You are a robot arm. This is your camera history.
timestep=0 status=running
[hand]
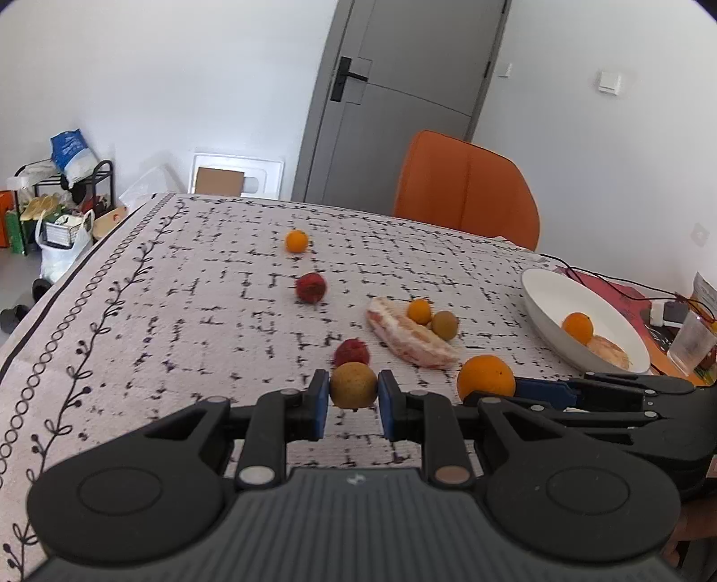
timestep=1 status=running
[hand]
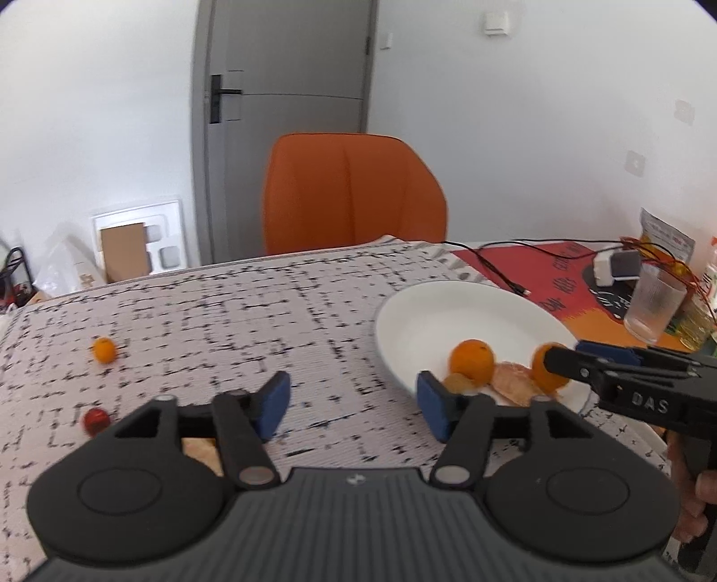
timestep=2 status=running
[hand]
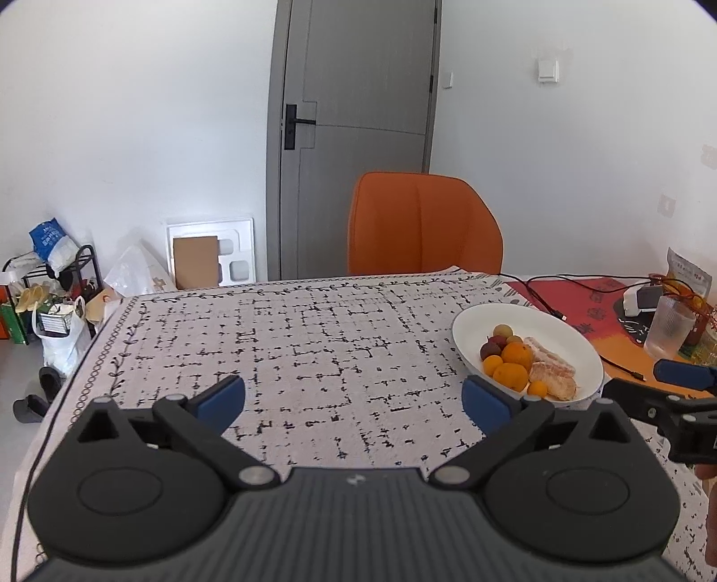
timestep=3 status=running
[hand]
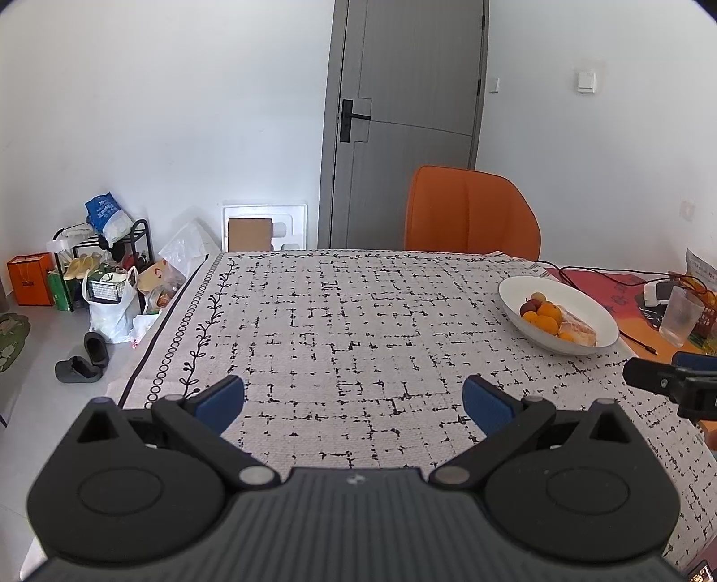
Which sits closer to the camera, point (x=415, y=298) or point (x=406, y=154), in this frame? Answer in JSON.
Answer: {"answer": "point (x=415, y=298)"}
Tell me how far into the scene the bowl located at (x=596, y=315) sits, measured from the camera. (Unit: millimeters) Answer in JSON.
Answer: {"answer_mm": 437}
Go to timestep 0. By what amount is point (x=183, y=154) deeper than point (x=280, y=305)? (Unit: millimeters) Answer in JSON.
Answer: {"answer_mm": 1136}
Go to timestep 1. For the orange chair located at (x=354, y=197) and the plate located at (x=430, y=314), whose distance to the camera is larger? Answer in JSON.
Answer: {"answer": "orange chair"}
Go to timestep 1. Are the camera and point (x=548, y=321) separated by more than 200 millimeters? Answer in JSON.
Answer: {"answer": true}
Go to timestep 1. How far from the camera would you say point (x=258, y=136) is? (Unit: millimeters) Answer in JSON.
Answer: {"answer_mm": 1392}
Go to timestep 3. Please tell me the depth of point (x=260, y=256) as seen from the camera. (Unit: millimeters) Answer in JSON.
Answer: {"answer_mm": 593}
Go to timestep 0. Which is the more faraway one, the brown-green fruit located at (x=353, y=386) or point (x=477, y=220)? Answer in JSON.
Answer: {"answer": "point (x=477, y=220)"}
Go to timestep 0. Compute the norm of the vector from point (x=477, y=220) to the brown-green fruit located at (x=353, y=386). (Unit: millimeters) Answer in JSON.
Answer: {"answer_mm": 837}
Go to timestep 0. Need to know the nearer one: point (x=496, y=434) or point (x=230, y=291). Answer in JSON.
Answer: {"answer": "point (x=496, y=434)"}
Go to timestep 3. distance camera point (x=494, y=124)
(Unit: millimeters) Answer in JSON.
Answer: {"answer_mm": 1521}
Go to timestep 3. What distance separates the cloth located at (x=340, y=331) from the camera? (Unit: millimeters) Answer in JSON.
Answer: {"answer_mm": 395}
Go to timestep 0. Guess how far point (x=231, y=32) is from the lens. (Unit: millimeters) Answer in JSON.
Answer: {"answer_mm": 1100}
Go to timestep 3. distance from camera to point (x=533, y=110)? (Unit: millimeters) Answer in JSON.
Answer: {"answer_mm": 1193}
